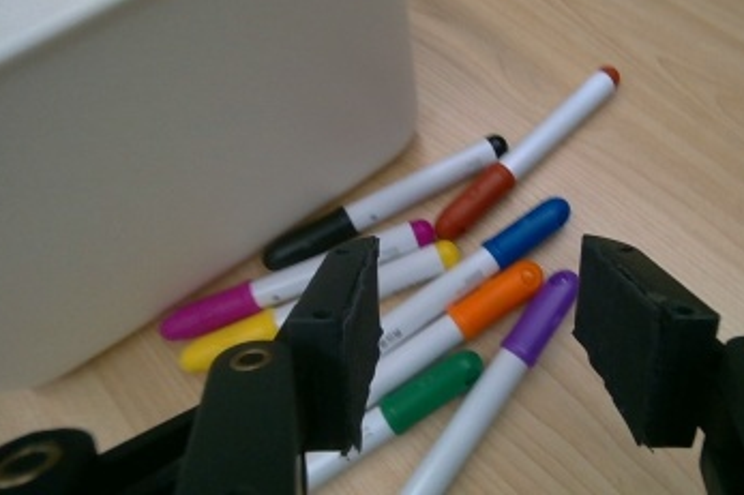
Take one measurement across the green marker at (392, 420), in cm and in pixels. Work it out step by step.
Real size ≈ 1.5 cm
Opposite edges: (381, 401), (400, 432)
Size in pixels = √((400 − 381)² + (432 − 401)²) = 36 px
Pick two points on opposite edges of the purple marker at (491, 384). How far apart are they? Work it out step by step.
Real size ≈ 1.4 cm
Opposite edges: (481, 378), (509, 397)
Size in pixels = √((509 − 481)² + (397 − 378)²) = 34 px
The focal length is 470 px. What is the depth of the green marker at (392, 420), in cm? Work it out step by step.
Depth = focal length × real size / size in pixels = 470 × 1.5 / 36 = 19.6 cm
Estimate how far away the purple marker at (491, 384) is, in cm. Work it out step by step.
Depth = focal length × real size / size in pixels = 470 × 1.4 / 34 = 19.4 cm
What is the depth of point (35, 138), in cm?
11.2
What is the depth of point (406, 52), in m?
0.178
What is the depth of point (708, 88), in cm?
25.9
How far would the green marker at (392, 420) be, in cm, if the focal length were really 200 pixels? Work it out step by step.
Depth = focal length × real size / size in pixels = 200 × 1.5 / 36 = 8.3 cm
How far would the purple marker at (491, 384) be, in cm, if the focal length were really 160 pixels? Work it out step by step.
Depth = focal length × real size / size in pixels = 160 × 1.4 / 34 = 6.6 cm
